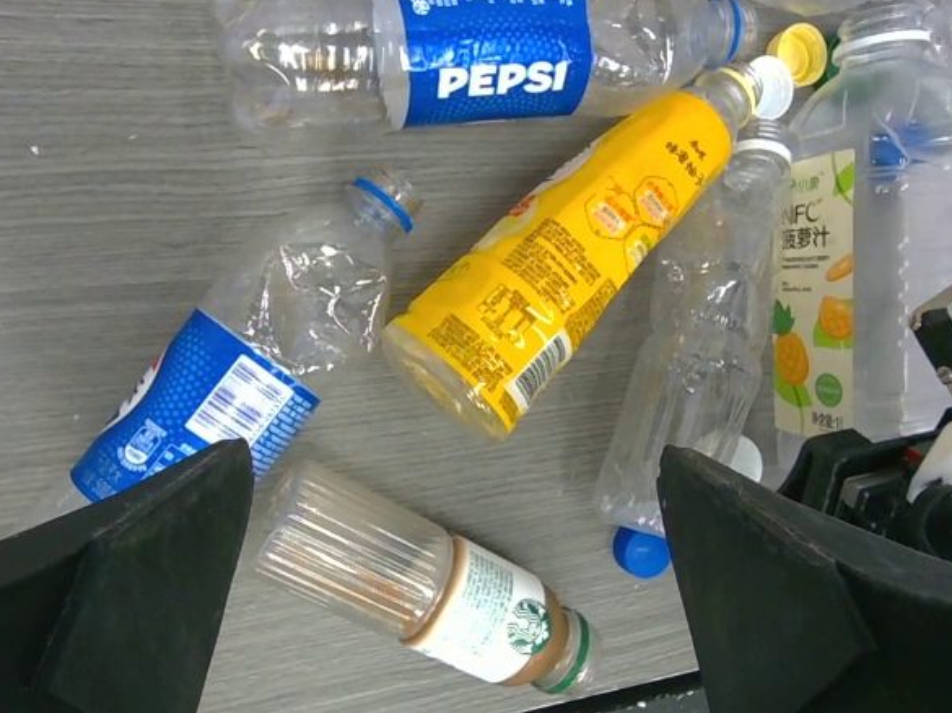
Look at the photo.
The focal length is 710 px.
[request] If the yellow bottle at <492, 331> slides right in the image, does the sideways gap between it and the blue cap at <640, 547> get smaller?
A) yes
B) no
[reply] A)
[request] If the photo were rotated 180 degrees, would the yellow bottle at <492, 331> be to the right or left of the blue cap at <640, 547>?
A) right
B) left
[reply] A)
